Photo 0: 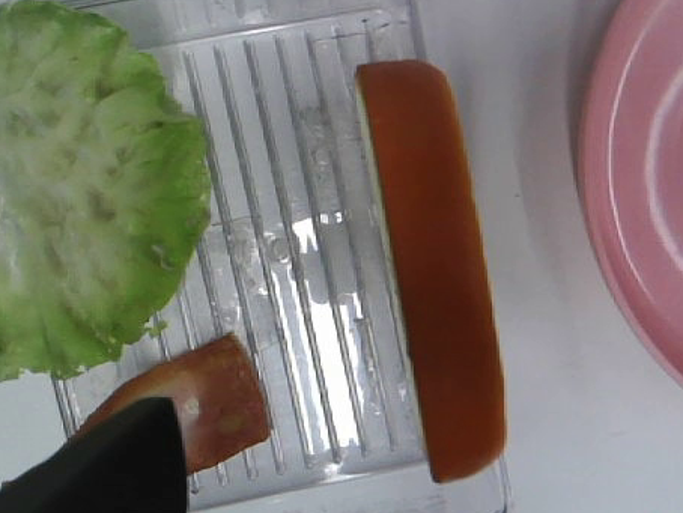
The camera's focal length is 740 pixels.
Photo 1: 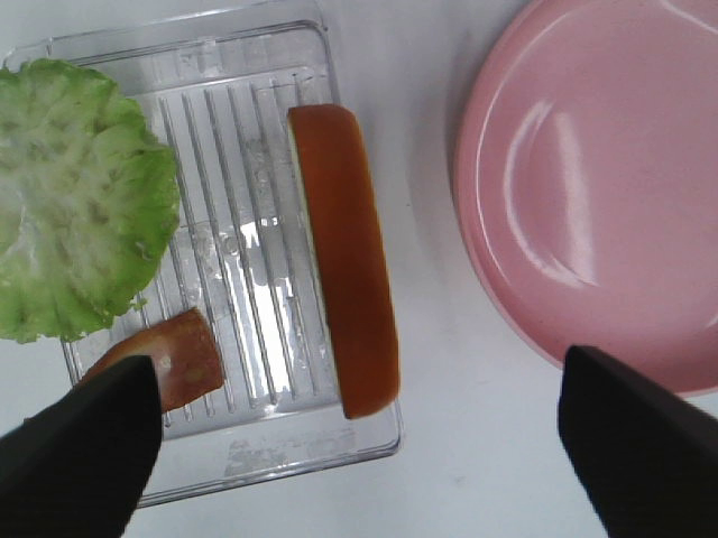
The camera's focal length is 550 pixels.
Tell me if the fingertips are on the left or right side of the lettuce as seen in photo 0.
right

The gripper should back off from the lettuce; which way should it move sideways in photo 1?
right

